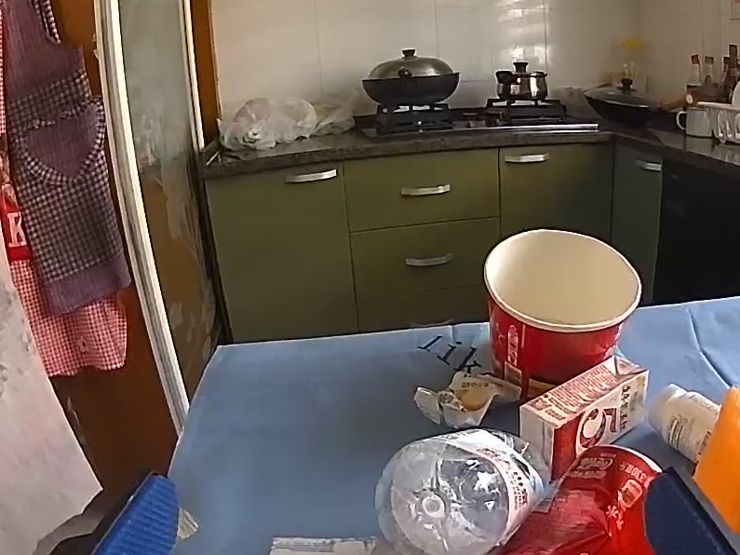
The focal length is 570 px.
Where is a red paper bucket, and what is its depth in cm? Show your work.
Pixel: (558, 303)
Opposite edges: (488, 319), (638, 302)
Apparent size = √((638 - 488)² + (319 - 302)²) = 151 px
Real size ≈ 12.0 cm
Depth = focal length · real size / apparent size = 570 · 12.0 / 151 = 45.3 cm
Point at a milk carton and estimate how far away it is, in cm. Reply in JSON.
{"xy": [585, 419], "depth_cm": 35.4}
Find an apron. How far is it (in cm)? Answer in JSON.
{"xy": [53, 172], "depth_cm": 89.9}
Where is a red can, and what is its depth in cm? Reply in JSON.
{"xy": [571, 549], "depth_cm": 23.9}
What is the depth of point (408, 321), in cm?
178.9
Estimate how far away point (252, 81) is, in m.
1.886
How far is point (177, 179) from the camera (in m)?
1.319
